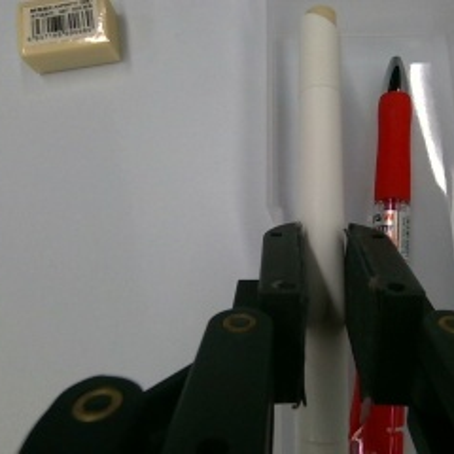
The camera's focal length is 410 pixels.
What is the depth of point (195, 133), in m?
0.151
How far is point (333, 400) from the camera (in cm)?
8.6
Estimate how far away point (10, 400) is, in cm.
13.3
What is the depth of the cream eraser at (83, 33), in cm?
14.3
